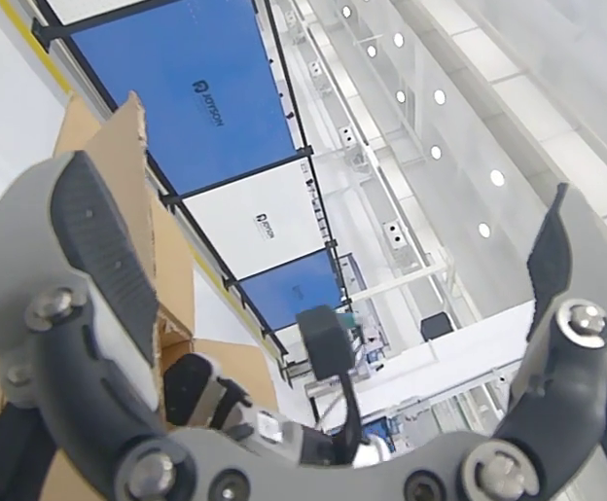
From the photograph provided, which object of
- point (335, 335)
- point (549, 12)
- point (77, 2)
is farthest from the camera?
point (549, 12)

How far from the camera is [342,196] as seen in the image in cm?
965.0

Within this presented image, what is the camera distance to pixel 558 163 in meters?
7.546

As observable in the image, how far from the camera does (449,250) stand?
9.368m

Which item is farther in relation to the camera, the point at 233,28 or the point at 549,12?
the point at 549,12

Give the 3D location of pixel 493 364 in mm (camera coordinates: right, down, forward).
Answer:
(3036, 1804, 7645)

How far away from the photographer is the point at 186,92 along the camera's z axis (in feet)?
9.257

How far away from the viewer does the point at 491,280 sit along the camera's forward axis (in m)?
9.096

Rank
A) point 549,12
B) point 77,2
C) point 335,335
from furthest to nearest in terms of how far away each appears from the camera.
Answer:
point 549,12 → point 77,2 → point 335,335

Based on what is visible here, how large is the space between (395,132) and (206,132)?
7719 mm

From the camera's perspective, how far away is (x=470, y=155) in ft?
30.594

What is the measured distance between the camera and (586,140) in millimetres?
7677

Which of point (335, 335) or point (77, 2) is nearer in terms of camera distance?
point (335, 335)

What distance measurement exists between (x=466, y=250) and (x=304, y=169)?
6574 millimetres

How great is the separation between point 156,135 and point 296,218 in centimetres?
159.0

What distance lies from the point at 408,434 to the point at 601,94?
22.035 ft

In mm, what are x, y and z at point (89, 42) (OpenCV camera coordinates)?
(-1170, -1118, 2393)

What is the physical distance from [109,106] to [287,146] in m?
1.272

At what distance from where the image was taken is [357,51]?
1050.4 cm

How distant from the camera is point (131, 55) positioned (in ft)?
8.264

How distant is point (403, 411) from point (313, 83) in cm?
669.2

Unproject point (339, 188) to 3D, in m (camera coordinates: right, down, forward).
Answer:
(0.782, -1.304, 9.682)
